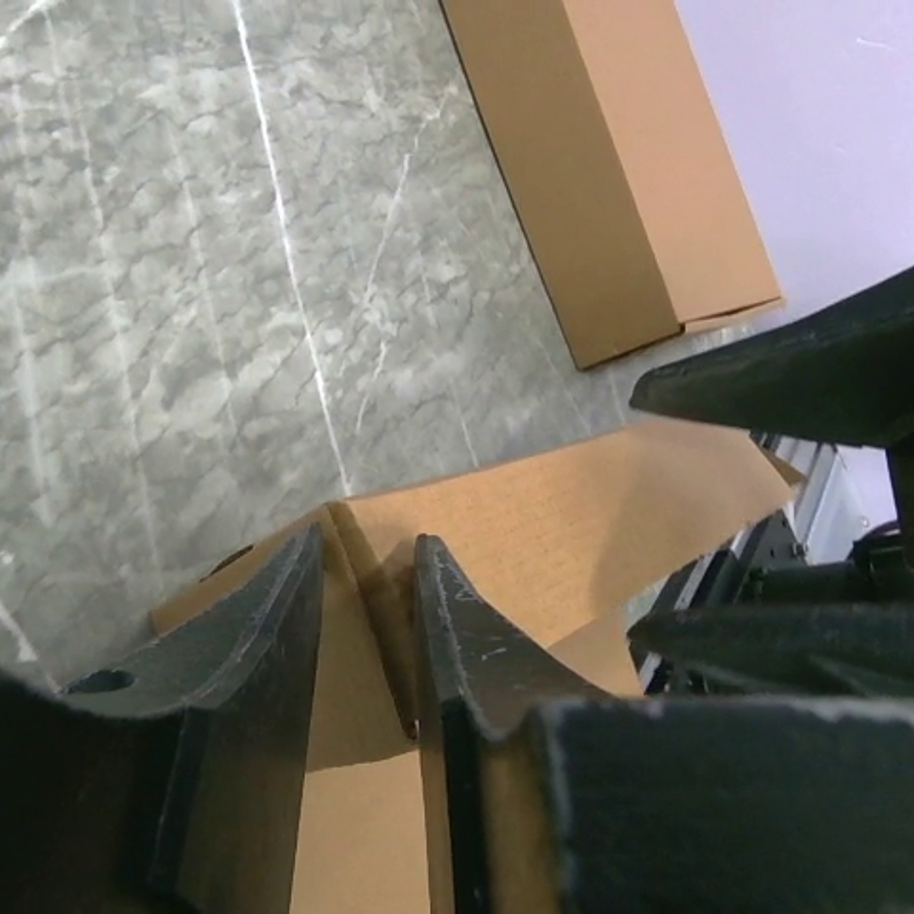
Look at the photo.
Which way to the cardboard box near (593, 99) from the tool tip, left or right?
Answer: Right.
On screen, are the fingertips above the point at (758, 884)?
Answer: Yes.
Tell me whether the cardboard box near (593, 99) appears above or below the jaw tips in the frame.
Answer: Above.
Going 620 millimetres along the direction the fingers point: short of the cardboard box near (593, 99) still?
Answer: No.
